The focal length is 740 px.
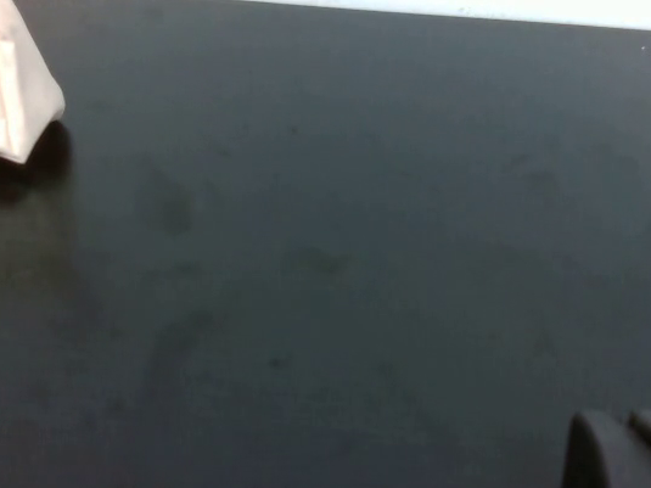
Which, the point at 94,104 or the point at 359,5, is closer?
the point at 94,104

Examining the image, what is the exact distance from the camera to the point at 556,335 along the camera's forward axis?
1.103 ft

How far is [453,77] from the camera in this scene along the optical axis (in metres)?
0.512

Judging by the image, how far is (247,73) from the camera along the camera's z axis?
48.8 centimetres

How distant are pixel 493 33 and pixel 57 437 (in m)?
0.441

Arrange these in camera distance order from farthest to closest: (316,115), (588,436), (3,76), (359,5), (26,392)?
(359,5)
(316,115)
(3,76)
(26,392)
(588,436)

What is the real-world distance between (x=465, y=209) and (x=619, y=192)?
3.80 inches

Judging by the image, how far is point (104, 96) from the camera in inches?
17.67

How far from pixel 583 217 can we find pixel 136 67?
289 mm

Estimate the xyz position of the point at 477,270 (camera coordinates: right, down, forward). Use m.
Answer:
(0.075, 0.013, 0.364)

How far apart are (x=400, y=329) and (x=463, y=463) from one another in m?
0.069

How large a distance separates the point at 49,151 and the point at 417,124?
0.215 metres

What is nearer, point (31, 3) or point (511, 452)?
point (511, 452)

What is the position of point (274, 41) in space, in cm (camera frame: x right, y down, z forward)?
(-3.6, -14.2, 52.5)

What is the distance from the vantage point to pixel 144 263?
34.5 cm

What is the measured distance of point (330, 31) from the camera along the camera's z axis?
54.7 centimetres

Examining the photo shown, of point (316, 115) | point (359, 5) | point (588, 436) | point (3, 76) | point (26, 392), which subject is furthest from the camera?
point (359, 5)

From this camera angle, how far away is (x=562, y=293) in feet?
1.174

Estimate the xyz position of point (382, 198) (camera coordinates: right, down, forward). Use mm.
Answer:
(31, -24, 401)

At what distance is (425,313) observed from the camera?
0.339m

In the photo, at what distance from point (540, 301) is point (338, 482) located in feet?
0.466

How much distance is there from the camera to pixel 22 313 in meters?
0.314

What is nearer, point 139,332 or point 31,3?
point 139,332
